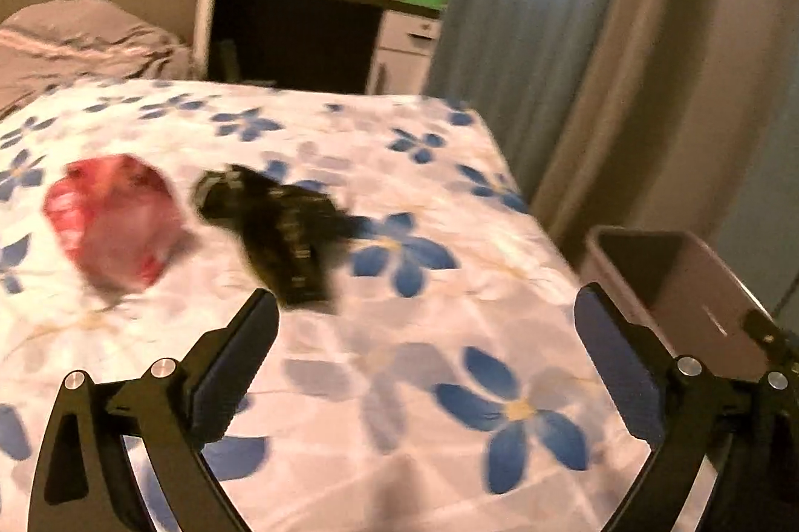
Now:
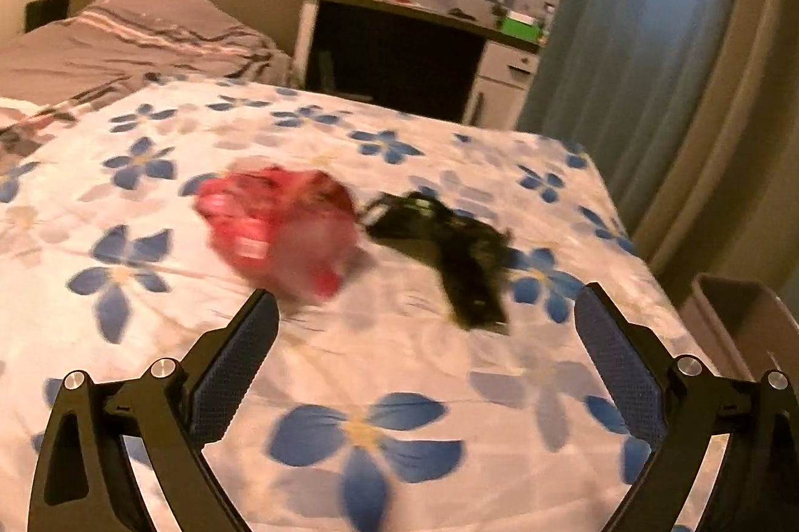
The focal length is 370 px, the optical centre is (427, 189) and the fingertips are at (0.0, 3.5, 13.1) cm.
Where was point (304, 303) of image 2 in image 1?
[125, 292]
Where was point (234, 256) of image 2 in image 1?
[65, 250]
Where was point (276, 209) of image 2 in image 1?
[88, 199]
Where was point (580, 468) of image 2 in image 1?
[422, 472]
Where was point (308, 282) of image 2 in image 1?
[130, 270]
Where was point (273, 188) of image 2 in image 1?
[80, 178]
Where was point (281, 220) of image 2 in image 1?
[100, 210]
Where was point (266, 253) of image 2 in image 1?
[80, 243]
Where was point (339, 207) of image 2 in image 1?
[155, 189]
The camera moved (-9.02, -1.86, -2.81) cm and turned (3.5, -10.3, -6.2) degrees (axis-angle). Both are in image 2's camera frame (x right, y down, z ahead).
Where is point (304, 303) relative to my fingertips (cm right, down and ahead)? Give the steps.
Same point in image 1: (125, 292)
Lens distortion: too large to triangulate
Estimated depth ~ 24.1 cm
Right of the camera ~ -8.6 cm
Down from the camera ~ 8.0 cm
Offset = (right, down, depth) - fingertips = (-8.6, 8.0, 24.1) - (0.0, 3.5, 13.1) = (-8.6, 4.5, 11.0) cm
Between the fingers? no
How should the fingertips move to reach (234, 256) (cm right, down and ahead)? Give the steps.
Same point in image 1: (65, 250)
Lens distortion: too large to triangulate
Estimated depth ~ 22.8 cm
Right of the camera ~ -13.3 cm
Down from the camera ~ 4.7 cm
Offset = (right, down, depth) - fingertips = (-13.3, 4.7, 22.8) - (0.0, 3.5, 13.1) = (-13.3, 1.2, 9.7) cm
Between the fingers? no
